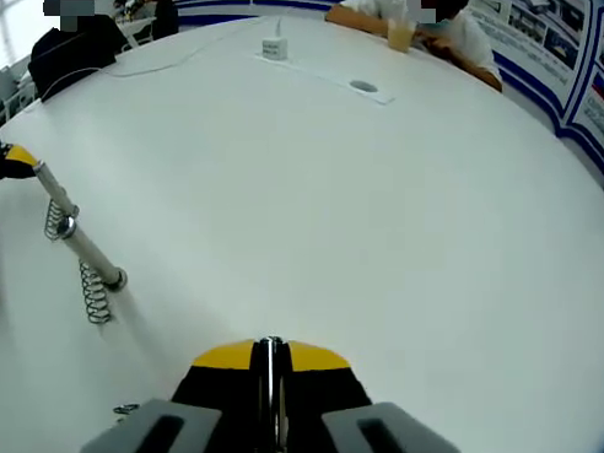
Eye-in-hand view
1. Find the distance between the surface at (275, 130) and the camera.
0.234 meters
2. From this vantage point, how far off is the surface at (409, 85)?
0.372 meters
3. Nearer to camera: the surface at (117, 309), or the surface at (227, 0)?
The surface at (117, 309)
4. Work out how far the surface at (405, 188) is from the camera's viewpoint.
0.202 meters
5. is the surface at (246, 41) more distant from the lens than the surface at (199, 160)
(yes/no)
Yes
6. Let me check the distance from the surface at (199, 160) to the surface at (409, 85).
0.375 meters
